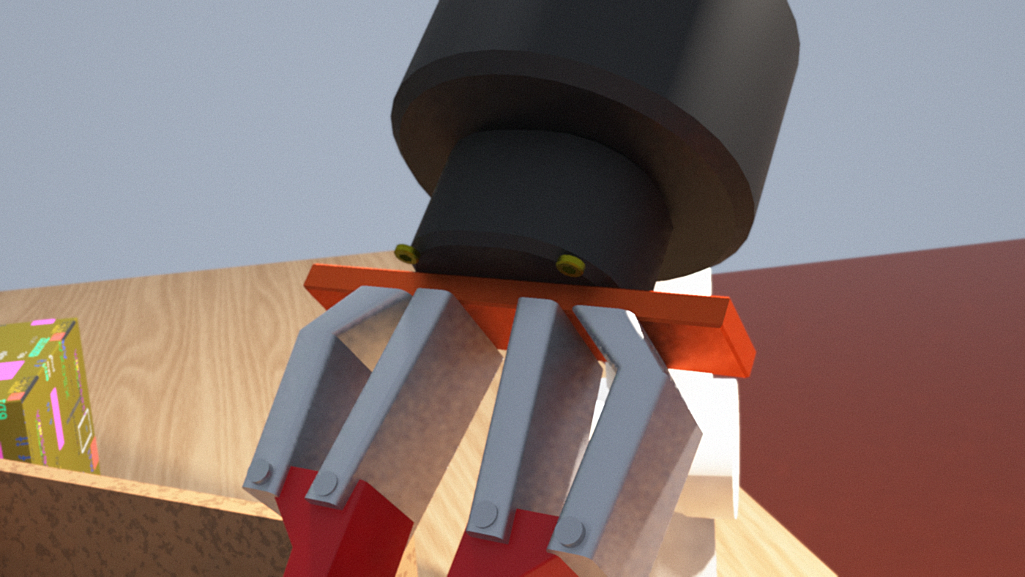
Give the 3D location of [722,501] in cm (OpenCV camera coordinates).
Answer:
(10.4, 10.6, 60.7)

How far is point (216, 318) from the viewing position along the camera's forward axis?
1.540 m

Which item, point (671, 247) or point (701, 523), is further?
point (701, 523)

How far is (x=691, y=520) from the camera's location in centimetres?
62.6

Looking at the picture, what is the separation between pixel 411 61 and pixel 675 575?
45.0cm

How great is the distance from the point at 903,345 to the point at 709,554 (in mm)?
3751

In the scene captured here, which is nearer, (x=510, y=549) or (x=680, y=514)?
(x=510, y=549)

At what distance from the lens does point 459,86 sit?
0.729 feet

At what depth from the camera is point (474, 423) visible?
3.627 feet

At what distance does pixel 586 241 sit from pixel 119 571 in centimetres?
27.6

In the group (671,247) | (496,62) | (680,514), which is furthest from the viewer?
(680,514)

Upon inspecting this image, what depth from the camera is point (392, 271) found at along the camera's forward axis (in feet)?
0.772

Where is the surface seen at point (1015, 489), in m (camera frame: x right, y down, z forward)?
(1.225, 0.490, 2.986)

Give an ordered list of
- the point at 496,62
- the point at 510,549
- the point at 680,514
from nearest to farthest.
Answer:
1. the point at 510,549
2. the point at 496,62
3. the point at 680,514

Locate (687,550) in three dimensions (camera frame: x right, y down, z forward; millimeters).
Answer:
(90, 134, 628)

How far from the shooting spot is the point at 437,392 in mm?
224

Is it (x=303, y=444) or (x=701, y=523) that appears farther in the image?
(x=701, y=523)

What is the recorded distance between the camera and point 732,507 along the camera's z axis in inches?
24.04

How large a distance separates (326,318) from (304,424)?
22 millimetres

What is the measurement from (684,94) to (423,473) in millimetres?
83

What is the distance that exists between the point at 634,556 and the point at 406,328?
58 millimetres

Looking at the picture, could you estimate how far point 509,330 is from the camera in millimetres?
228

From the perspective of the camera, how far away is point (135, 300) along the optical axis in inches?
65.59
